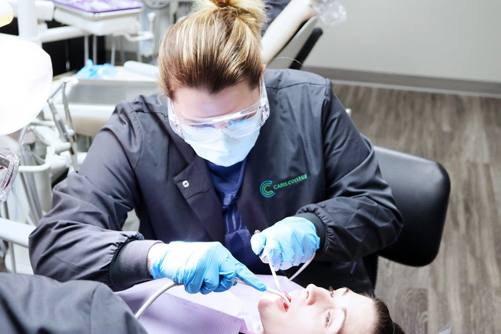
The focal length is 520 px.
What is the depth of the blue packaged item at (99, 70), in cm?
202.7
